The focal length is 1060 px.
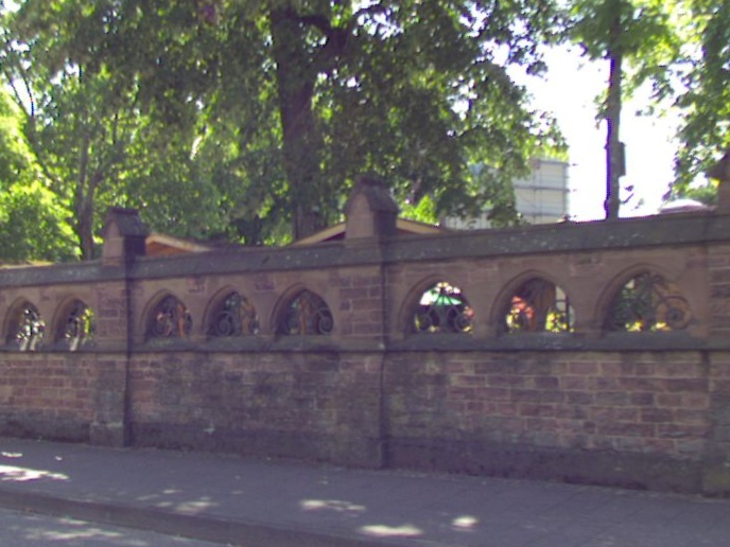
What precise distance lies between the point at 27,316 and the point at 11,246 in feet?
19.8

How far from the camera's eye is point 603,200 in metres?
12.2

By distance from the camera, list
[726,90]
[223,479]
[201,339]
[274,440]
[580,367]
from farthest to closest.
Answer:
1. [726,90]
2. [201,339]
3. [274,440]
4. [223,479]
5. [580,367]

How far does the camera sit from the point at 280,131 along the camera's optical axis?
60.3ft

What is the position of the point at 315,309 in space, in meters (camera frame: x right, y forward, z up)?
(-0.54, 11.26, -0.37)

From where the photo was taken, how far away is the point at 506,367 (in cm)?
999

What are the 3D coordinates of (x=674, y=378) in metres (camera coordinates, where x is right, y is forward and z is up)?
(2.48, 9.18, -0.85)

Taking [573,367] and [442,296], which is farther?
[442,296]

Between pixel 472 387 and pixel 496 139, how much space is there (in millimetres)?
8122

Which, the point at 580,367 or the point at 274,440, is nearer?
the point at 580,367

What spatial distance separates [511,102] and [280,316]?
830cm

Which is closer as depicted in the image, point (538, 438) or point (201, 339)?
point (538, 438)

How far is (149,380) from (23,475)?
6.42 feet

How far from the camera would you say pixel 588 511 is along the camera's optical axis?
335 inches

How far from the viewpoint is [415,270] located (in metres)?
10.5

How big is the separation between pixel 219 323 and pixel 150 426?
1469mm

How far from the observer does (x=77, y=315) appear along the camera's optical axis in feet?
43.0

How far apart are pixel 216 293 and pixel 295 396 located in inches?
61.3

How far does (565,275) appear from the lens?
9.77 meters

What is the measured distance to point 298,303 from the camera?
11.4 m

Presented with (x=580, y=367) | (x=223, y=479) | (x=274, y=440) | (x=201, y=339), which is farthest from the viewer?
(x=201, y=339)

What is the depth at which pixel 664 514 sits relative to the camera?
8372mm

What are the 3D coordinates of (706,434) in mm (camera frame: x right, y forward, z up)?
(2686, 9040, -1269)
